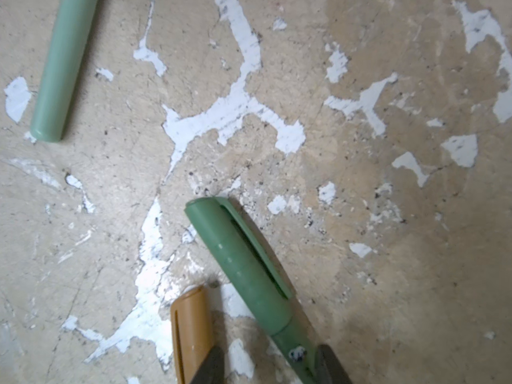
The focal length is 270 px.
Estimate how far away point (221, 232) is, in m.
0.104
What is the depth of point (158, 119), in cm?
11.5
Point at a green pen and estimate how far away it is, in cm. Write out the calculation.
Location: (235, 247)
Opposite edges: (246, 304), (282, 279)
Apparent size = sqrt((282 - 246)^2 + (304 - 279)^2) = 44 px
True size ≈ 1.7 cm
Distance from the camera = focal length * true size / apparent size = 270 * 1.7 / 44 = 10.4 cm
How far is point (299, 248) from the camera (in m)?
0.115
